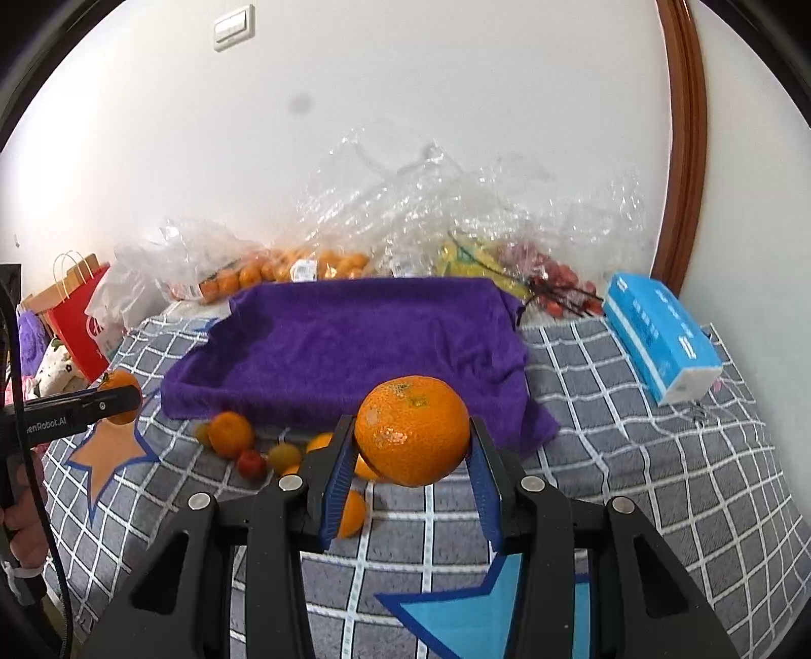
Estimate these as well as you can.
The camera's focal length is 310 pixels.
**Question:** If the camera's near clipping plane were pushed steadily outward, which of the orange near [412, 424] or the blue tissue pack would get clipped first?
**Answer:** the orange

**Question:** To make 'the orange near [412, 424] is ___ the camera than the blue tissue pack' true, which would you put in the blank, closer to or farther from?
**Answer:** closer to

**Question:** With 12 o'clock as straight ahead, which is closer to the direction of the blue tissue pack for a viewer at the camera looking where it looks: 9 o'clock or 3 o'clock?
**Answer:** 3 o'clock

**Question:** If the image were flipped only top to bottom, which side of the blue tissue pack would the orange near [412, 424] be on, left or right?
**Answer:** left

